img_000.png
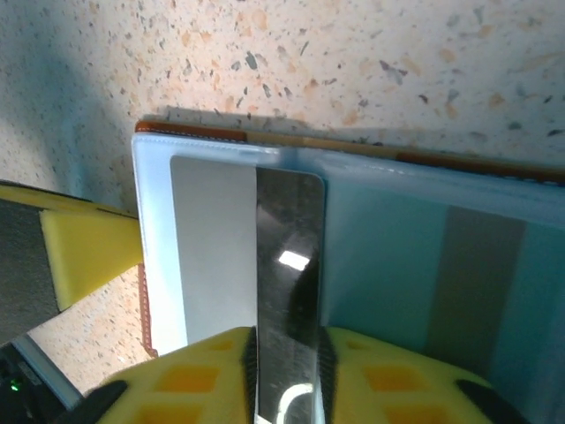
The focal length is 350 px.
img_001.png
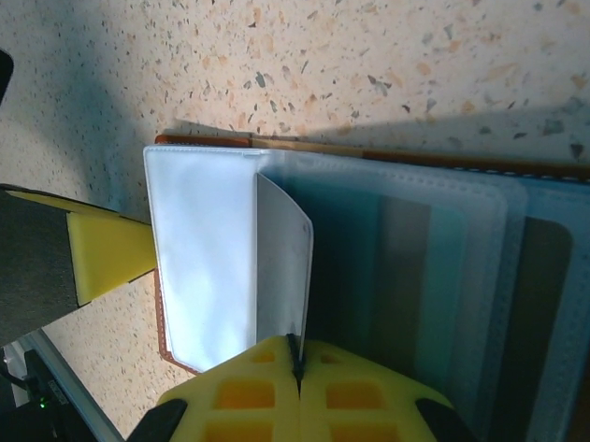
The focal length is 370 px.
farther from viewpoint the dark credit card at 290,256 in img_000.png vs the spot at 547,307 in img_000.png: the dark credit card at 290,256 in img_000.png
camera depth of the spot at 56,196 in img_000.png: 14.4 cm
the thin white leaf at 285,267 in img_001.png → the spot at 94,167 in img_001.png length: 16.1 cm
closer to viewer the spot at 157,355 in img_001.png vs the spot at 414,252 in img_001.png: the spot at 414,252 in img_001.png
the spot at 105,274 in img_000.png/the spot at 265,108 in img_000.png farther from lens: the spot at 105,274 in img_000.png
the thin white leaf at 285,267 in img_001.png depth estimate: 10.1 cm
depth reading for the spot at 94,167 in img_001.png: 20.8 cm
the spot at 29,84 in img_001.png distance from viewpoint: 25.7 cm
